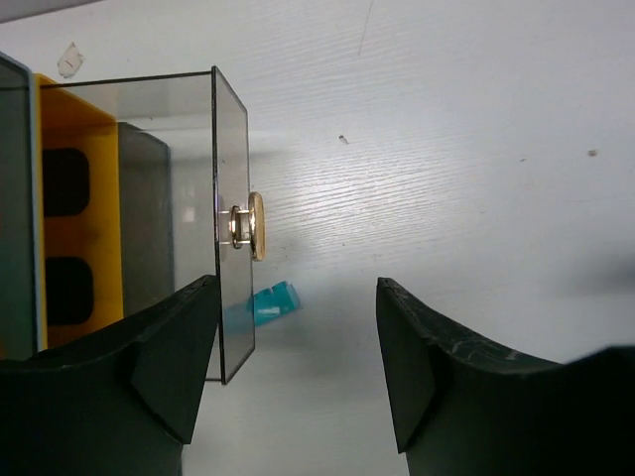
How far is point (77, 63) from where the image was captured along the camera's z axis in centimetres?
35.8

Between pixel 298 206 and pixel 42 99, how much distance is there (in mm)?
193

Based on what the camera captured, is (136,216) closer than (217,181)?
No

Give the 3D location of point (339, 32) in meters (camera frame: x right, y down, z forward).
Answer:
(0.026, -0.182, 0.336)

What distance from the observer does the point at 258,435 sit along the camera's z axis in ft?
1.121

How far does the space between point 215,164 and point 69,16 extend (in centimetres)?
30.2

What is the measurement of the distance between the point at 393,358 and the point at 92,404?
0.267 feet

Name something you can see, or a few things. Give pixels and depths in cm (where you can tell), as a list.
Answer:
- brass knob (255,226): 21.4 cm
- cyan brick (275,300): 31.1 cm
- clear drawer (230,149)
- white table (476,149): 32.5 cm

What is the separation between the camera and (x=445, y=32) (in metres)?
0.328

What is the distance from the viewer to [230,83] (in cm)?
34.5

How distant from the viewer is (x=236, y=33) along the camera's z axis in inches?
13.57

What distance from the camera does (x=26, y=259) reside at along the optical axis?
186 millimetres

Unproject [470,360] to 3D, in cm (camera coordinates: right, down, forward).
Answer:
(2.9, 2.2, 7.1)

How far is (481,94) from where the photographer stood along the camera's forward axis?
32.5 cm

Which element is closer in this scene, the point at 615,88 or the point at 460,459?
the point at 460,459

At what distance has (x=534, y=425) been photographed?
4.9cm

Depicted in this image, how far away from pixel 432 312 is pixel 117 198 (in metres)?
0.234

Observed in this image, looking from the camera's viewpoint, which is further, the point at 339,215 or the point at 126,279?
the point at 339,215
